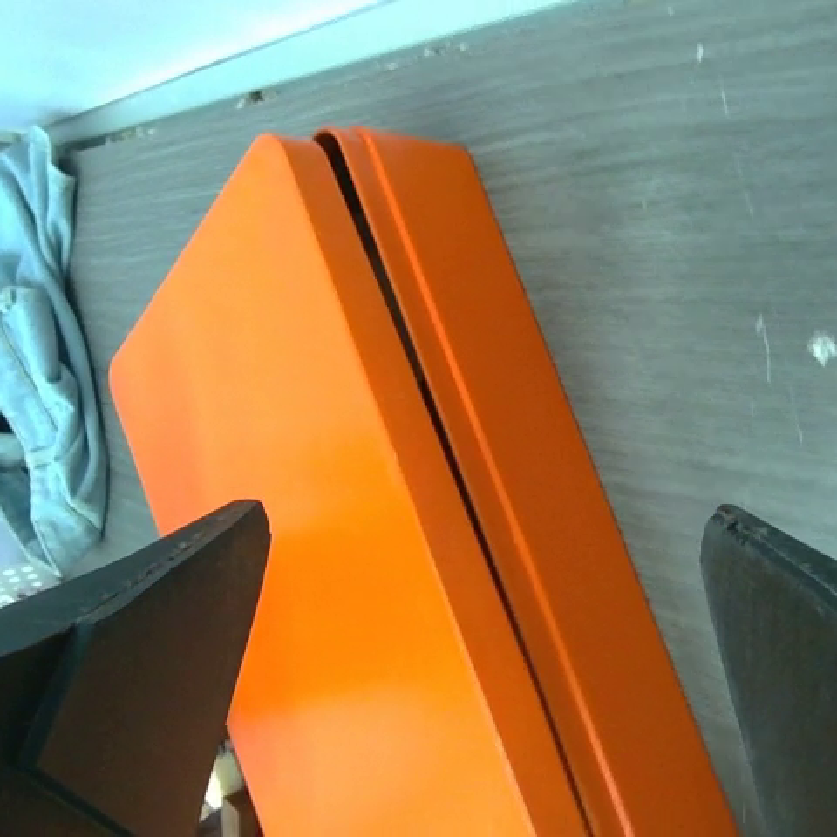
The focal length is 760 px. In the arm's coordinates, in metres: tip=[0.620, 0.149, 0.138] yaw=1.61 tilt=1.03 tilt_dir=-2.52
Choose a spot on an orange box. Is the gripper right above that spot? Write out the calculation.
Orange box: pixel (457, 705)
Where the gripper would land: (733, 467)
Offset right in the picture ≈ -0.049 m
Offset up in the picture ≈ -0.067 m
Picture right, in the arm's axes = (cos(yaw), sin(yaw)) = (cos(1.61), sin(1.61)) = (-0.039, 0.999)
Picture up, in the arm's axes = (-sin(yaw), cos(yaw)) = (-0.999, -0.039)
Move = offset right * picture right + offset up * picture up = -0.049 * (-0.039, 0.999) + (-0.067) * (-0.999, -0.039) = (0.069, -0.046) m
Goal = tip + move = (0.620, 0.149) + (0.069, -0.046) = (0.689, 0.103) m
Length of the move = sqrt(0.069^2 + (-0.046)^2) = 0.083 m
Lined up (within 0.02 m)? 0.083 >= 0.02, so no
